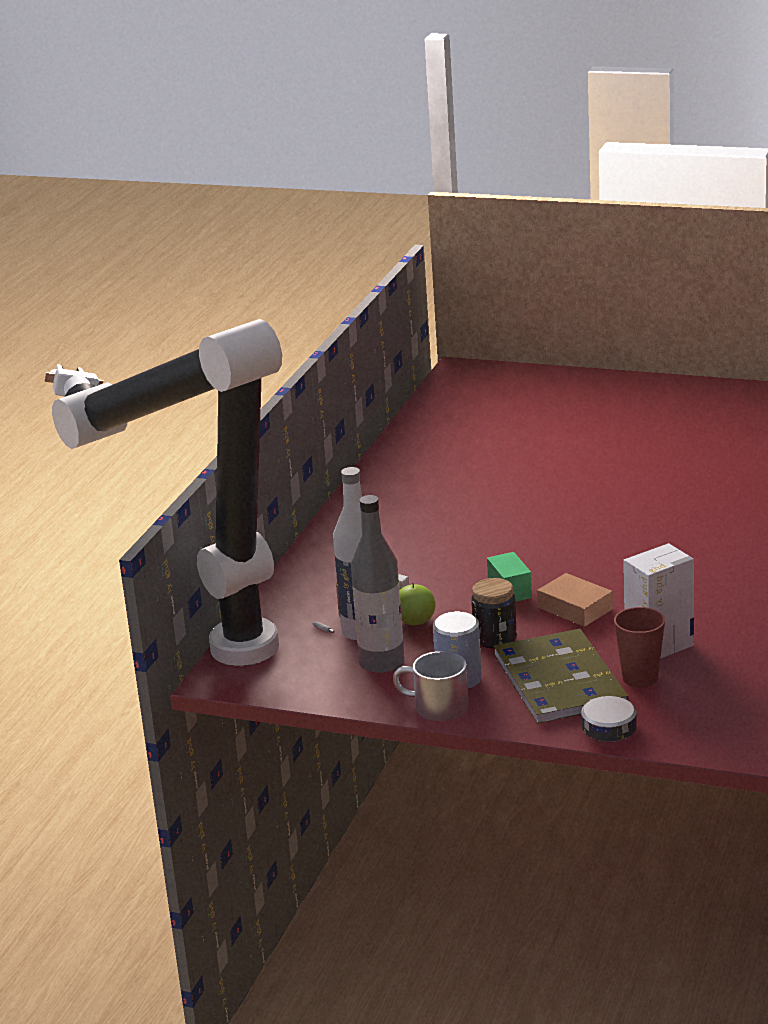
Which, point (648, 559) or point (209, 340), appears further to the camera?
point (648, 559)

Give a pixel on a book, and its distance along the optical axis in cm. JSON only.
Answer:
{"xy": [557, 674], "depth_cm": 332.4}

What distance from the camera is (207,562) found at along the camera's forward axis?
3392 mm

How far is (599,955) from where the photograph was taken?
395.4 centimetres

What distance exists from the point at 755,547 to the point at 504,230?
1036mm

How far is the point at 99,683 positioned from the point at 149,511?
2.968 ft

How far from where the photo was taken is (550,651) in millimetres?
3389

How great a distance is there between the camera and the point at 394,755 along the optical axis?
460.8 cm

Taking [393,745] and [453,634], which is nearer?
[453,634]

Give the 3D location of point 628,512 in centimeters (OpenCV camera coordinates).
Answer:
(45.5, 0.1, 384.4)

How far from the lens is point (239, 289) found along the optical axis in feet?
23.880

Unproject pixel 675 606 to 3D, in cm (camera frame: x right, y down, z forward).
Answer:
(47.3, 15.3, 335.1)

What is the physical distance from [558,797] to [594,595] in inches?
40.61

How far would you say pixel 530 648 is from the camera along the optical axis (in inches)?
133.91

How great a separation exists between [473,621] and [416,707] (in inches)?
6.52

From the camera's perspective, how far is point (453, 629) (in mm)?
3290

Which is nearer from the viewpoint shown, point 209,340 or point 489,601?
point 209,340

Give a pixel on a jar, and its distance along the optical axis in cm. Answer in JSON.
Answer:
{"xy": [494, 611], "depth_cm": 340.2}

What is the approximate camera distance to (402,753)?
4.613m
